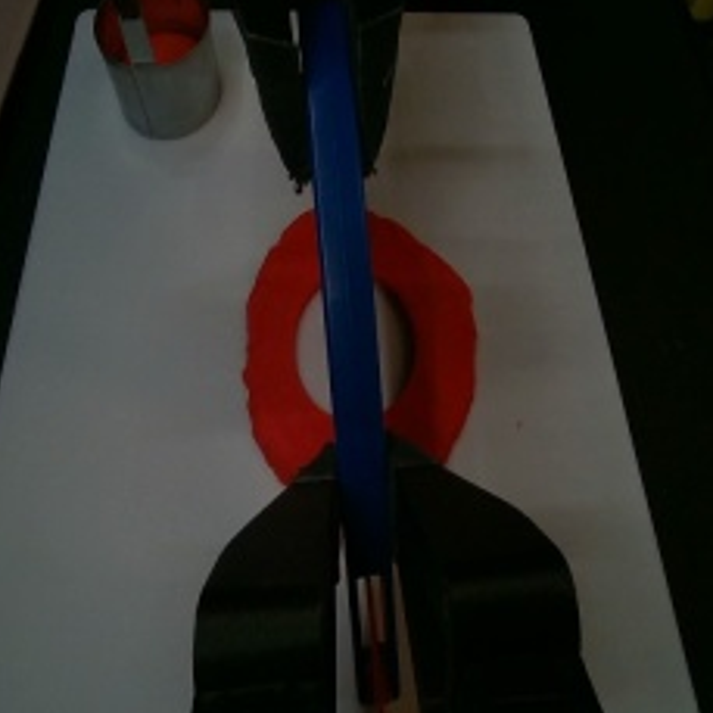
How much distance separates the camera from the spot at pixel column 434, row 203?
About 269 millimetres.
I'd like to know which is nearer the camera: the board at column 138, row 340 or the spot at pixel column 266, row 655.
The spot at pixel column 266, row 655.
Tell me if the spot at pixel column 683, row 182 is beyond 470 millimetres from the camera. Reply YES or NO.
NO.
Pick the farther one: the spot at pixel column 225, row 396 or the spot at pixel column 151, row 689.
The spot at pixel column 225, row 396.
